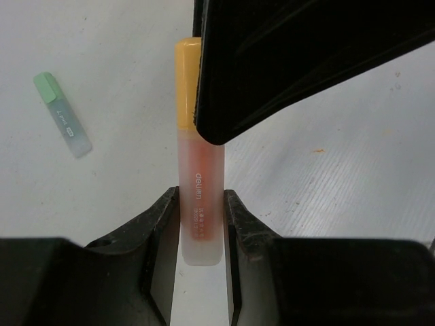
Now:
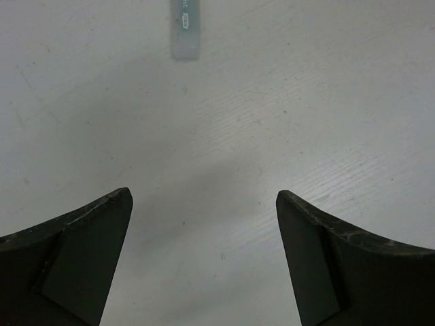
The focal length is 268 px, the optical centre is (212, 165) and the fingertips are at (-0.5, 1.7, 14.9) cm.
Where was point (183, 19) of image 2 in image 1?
[68, 131]
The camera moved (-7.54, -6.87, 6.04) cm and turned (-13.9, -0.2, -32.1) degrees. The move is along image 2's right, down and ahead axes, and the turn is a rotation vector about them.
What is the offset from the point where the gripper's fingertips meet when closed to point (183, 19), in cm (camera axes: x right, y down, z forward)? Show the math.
Same point in image 1: (68, 131)
Lens distortion: small
With the camera's turn undone = (68, 131) rotated by (13.9, 0.2, 32.1) degrees = (118, -16)
Shift in x = 118 - 183 = -65 px
Pixels from centre = 118 - 212 = -94 px
Depth = (focal length * move right - pixels from centre * move ahead) / shift = (268 * (-7.54) - (-94) * 6.04) / (-65) = (-2020.72 - (-567.76)) / (-65) = -1452.96 / (-65) = 22.4 cm
Right of the camera ≈ -2.4 cm
Down from the camera ≈ -12.4 cm
From the fingertips = (right, down, depth) - fingertips = (-2.4, -12.4, 22.4) - (-0.5, 1.7, 14.9) = (-1.9, -14.1, 7.5) cm
Would the fingertips close on that exact spot? no
